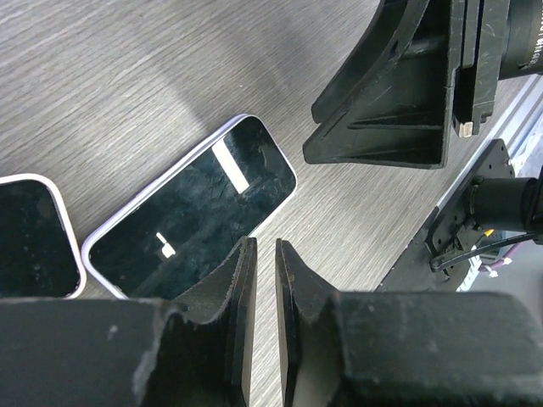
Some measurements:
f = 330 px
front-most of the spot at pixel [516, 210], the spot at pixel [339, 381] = spot at pixel [339, 381]
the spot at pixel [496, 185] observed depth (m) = 0.379
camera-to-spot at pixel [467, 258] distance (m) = 0.375
